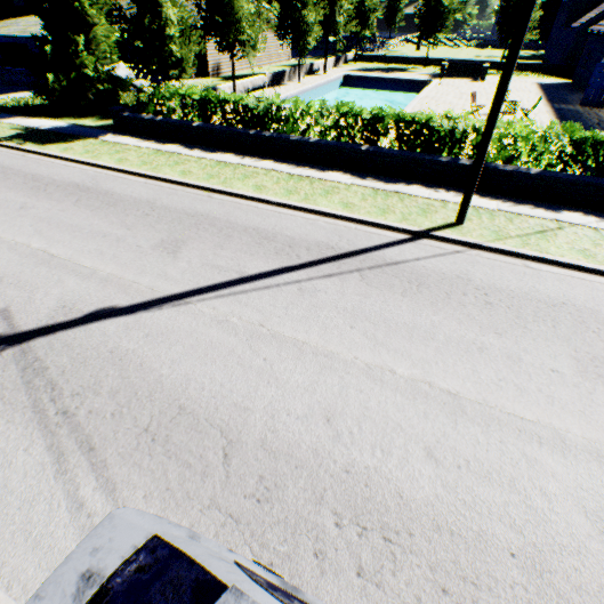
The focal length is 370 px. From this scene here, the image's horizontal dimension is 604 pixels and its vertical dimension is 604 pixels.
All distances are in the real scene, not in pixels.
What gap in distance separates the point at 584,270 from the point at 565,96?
23.6 m

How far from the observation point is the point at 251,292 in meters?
6.78

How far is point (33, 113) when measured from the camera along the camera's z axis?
1716 centimetres

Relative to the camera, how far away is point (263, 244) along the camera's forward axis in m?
8.15

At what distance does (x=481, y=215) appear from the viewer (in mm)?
9434

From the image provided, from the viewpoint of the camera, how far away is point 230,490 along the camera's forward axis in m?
4.12

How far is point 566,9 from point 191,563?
58.9m

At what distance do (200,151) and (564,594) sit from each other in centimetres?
1383

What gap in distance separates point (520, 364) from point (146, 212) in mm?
8712

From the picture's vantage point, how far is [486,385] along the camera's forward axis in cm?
538

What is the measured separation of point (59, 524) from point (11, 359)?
283cm

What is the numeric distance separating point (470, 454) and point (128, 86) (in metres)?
22.3

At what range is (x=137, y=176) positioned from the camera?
1115 centimetres

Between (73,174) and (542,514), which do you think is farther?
(73,174)

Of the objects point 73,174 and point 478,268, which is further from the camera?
point 73,174

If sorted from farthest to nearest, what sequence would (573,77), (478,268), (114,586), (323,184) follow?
(573,77)
(323,184)
(478,268)
(114,586)

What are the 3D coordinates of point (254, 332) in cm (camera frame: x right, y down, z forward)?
(-80, 49, 599)

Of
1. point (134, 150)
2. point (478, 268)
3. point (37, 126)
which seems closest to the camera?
point (478, 268)

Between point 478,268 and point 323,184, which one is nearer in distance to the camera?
point 478,268

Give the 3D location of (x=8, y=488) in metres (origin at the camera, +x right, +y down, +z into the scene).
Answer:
(-3.22, 2.03, 4.01)

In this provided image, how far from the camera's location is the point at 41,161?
39.2 feet

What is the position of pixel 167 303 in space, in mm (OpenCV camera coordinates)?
(-2428, 6, 6464)

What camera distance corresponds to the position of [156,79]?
26.2 meters
